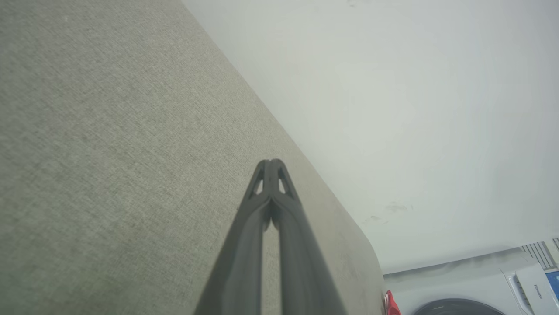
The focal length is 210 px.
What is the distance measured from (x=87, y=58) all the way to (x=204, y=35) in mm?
229

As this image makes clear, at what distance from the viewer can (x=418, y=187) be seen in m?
0.77

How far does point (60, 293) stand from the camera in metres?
0.11

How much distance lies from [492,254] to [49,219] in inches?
56.69

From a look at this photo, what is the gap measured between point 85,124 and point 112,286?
0.11 meters

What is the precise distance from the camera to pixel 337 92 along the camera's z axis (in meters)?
0.60

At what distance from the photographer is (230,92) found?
332 millimetres

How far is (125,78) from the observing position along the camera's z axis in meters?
0.19

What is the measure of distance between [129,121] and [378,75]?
0.57 m

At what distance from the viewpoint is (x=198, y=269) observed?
0.564 feet

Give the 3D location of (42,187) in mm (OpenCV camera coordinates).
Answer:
(-135, 22, 115)

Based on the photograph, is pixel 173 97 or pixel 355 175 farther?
pixel 355 175

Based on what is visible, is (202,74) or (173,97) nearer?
(173,97)

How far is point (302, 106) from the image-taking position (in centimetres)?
63.6

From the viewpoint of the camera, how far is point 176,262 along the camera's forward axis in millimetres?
160

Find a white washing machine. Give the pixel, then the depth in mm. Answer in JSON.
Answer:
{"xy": [472, 284], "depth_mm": 872}

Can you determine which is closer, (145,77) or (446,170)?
(145,77)

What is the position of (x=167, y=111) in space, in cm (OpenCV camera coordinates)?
(-10.9, -3.7, 21.1)
